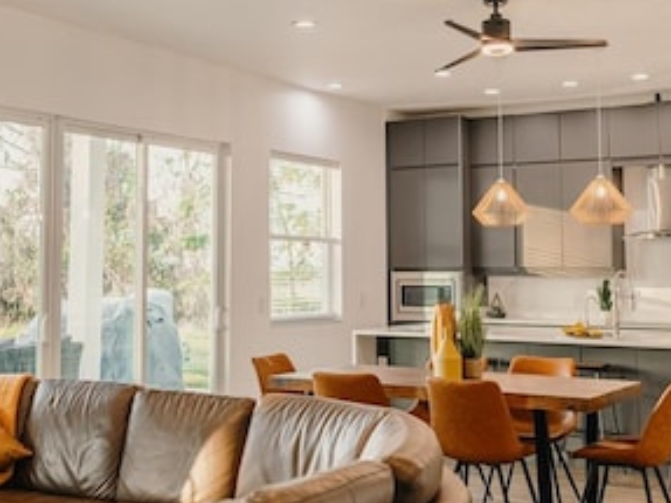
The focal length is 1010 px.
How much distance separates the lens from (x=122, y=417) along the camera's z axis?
13.7 feet

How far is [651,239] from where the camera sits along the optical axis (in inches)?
355

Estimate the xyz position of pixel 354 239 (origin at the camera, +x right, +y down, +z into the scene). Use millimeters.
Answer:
(165, -111, 9102)

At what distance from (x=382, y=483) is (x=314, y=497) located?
301mm

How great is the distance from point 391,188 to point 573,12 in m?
3.94

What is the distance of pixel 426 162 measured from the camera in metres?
9.51

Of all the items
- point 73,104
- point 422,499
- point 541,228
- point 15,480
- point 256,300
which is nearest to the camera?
point 422,499

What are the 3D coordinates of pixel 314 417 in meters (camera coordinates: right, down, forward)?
(-0.08, 0.59, 3.64)

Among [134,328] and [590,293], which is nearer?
[134,328]

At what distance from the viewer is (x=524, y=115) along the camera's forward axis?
930 centimetres

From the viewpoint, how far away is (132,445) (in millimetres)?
4090

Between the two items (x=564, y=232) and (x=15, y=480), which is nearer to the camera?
(x=15, y=480)

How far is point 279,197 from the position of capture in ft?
27.0

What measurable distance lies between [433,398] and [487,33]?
76.4 inches

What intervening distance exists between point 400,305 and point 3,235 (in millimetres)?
4602

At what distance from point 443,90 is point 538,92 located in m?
0.89

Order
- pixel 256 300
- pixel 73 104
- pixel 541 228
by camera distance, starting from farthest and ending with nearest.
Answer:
pixel 541 228 > pixel 256 300 > pixel 73 104

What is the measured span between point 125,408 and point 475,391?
1.61 meters

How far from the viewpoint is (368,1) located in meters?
5.62

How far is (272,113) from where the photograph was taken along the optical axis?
7.99 metres

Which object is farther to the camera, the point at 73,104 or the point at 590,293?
the point at 590,293

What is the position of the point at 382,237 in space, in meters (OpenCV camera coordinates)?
(0.44, -0.14, 9.56)

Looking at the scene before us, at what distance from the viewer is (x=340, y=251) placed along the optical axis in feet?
29.3
